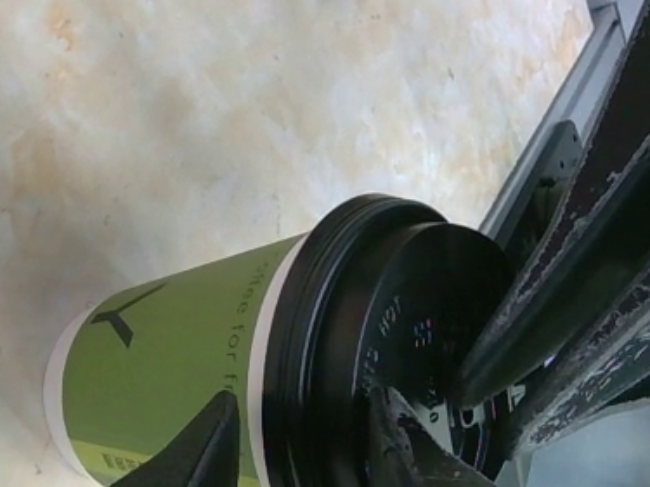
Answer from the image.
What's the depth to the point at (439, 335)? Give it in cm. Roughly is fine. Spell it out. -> seventeen centimetres
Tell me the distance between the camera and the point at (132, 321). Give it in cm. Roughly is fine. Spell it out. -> twenty centimetres
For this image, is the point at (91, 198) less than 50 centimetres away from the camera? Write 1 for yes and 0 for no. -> 1
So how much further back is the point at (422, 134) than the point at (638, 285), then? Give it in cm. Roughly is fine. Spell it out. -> twenty-seven centimetres
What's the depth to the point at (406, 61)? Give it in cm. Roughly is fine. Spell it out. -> forty-one centimetres
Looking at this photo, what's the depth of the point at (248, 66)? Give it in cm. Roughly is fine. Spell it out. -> thirty-one centimetres
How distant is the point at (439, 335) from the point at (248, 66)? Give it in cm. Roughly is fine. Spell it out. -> eighteen centimetres
